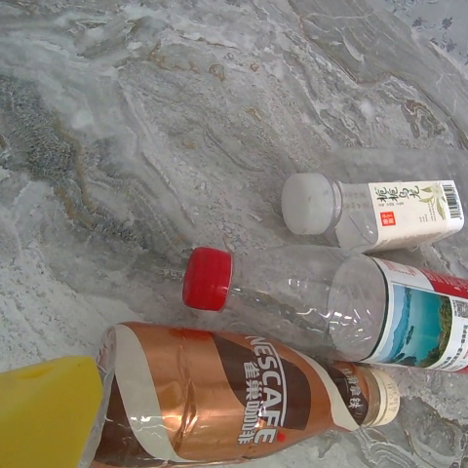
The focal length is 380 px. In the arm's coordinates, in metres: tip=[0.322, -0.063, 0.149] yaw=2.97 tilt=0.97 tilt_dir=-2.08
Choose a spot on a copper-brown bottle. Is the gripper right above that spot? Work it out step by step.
Copper-brown bottle: pixel (230, 395)
Going straight down, the gripper lands at: (210, 392)
Gap right in the image ~ 0.009 m
Gap up in the image ~ -0.001 m
Image right, in the arm's axes = (cos(yaw), sin(yaw)) = (cos(2.97), sin(2.97)) = (-0.985, 0.171)
Image up, in the arm's axes = (-sin(yaw), cos(yaw)) = (-0.171, -0.985)
Move = gap right * image right + gap up * image up = 0.009 * (-0.985, 0.171) + (-0.001) * (-0.171, -0.985) = (-0.009, 0.003) m
Target = tip + move = (0.322, -0.063) + (-0.009, 0.003) = (0.313, -0.060) m
Distance to move = sqrt((-0.009)**2 + 0.003**2) = 0.009 m
Lined up (within 0.02 m)? 0.009 < 0.02, so yes
